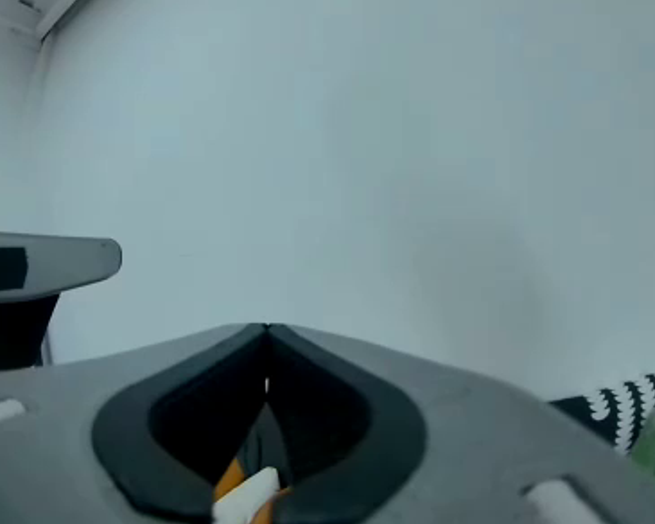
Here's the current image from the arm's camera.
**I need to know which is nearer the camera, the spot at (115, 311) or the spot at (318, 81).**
The spot at (318, 81)

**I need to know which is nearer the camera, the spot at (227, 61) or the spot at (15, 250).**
The spot at (15, 250)

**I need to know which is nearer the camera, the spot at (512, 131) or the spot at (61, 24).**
The spot at (512, 131)

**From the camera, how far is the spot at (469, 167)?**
Around 20.2 in

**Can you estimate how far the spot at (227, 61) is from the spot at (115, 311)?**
Around 37.5 in

